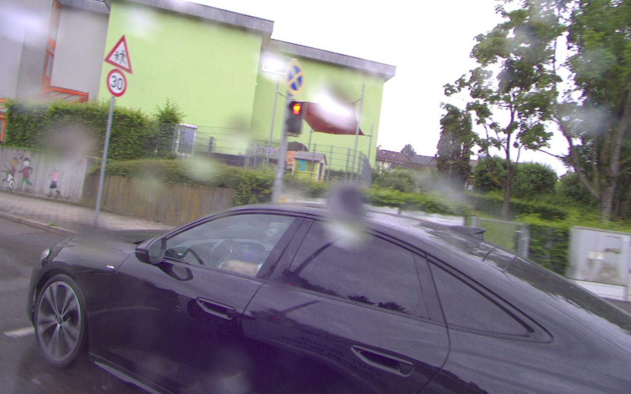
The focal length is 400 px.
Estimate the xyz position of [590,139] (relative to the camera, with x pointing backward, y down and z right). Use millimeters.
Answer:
(-20547, -2839, 13972)

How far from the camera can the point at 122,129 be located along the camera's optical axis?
13.1 m

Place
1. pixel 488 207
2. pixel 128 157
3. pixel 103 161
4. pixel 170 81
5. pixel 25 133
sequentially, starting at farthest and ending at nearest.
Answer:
pixel 488 207 > pixel 170 81 > pixel 25 133 > pixel 128 157 > pixel 103 161

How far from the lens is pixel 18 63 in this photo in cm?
2002

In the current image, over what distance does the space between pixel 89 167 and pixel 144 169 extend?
224cm

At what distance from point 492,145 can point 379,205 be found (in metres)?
15.1

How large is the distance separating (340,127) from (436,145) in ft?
67.5

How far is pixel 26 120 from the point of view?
14.2 m

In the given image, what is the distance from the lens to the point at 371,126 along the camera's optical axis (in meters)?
29.1

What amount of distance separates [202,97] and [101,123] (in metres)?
10.9

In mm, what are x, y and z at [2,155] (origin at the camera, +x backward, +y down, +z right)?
(-13530, -1361, -10692)

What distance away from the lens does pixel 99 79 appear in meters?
24.8

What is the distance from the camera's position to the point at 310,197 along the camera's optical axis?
9685 millimetres

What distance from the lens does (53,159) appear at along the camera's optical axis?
12.7m

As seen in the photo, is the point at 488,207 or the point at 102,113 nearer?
the point at 102,113

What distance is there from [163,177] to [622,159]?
1863 centimetres

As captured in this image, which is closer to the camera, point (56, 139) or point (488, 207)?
point (56, 139)

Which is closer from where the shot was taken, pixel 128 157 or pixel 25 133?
pixel 128 157

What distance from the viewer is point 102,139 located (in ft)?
43.7

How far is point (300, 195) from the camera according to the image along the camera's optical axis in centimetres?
976

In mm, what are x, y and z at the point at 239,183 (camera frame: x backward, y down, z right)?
(-10401, -338, -1985)

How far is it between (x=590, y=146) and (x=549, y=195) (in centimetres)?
1237

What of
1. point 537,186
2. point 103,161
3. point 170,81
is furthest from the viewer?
point 537,186
